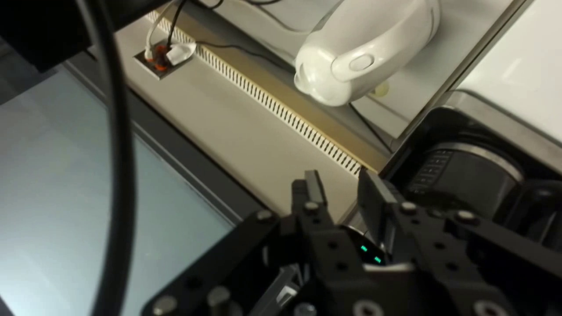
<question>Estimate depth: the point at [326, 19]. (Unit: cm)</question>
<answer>Roughly 57.4 cm.</answer>
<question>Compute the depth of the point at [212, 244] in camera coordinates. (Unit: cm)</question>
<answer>It's 76.8 cm away.</answer>
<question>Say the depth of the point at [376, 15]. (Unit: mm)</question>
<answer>Around 531 mm.</answer>
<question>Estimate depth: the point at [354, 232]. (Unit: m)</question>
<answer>Close to 0.342 m.</answer>
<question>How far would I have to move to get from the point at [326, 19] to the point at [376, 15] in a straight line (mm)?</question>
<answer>Roughly 90 mm in a straight line.</answer>
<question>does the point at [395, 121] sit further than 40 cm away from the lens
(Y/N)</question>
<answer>Y</answer>
